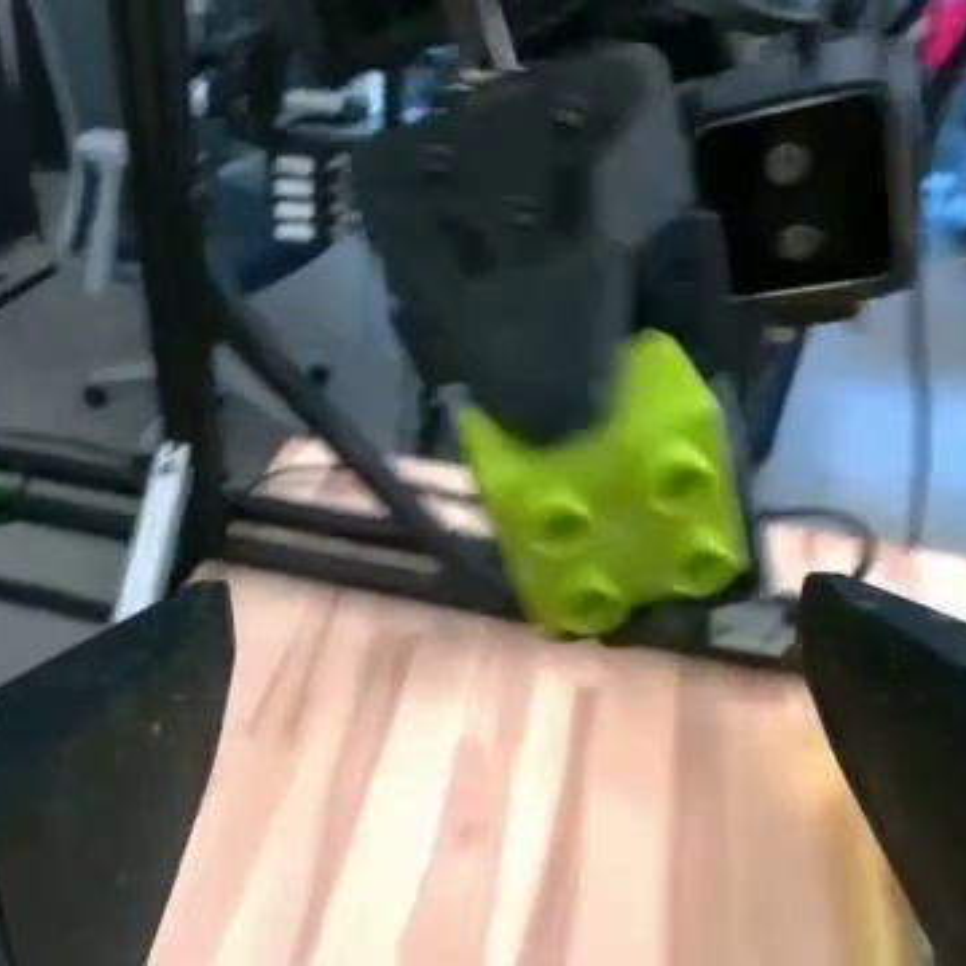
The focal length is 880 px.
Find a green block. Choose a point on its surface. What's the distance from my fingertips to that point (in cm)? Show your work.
Where the fingertips would meet: at (537, 626), depth ≈ 10.9 cm
Green block: at (615, 513), depth ≈ 10.7 cm
Forward = object depth - fingertip depth = 10.7 - 10.9 = -0.2 cm
Right of the fingertips ≈ 0.9 cm
Down from the fingertips ≈ -1.4 cm
Total distance = √(forward² + right² + down²) = √((-0.2)² + 0.9² + (-1.4)²) = 1.7 cm
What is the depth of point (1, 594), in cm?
181.1
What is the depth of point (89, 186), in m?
1.91
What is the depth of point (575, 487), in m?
0.11
